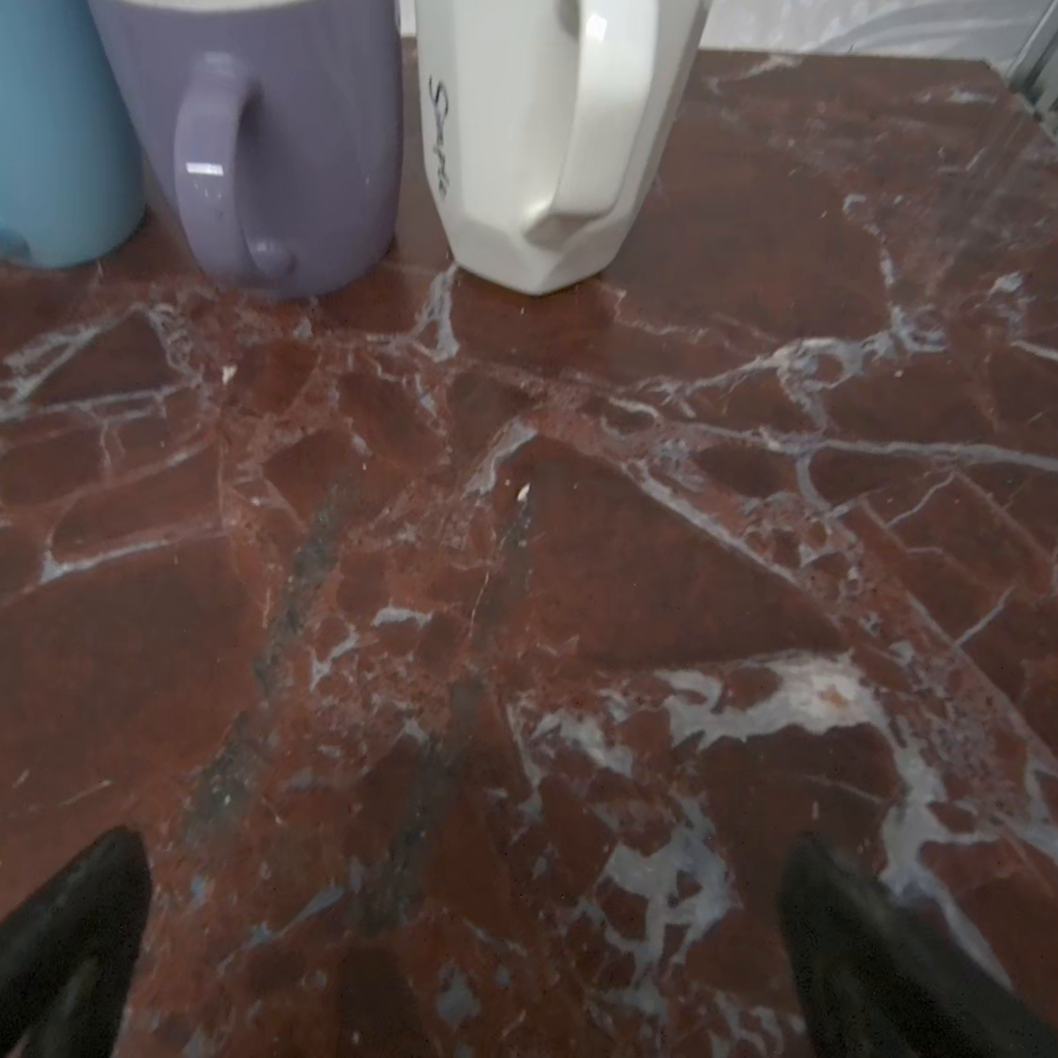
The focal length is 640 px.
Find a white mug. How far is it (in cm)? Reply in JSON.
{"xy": [542, 89], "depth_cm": 16.3}
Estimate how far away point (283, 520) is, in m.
0.177
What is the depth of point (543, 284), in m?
0.220
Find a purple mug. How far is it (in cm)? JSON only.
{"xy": [254, 115], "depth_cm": 16.7}
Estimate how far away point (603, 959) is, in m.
0.123
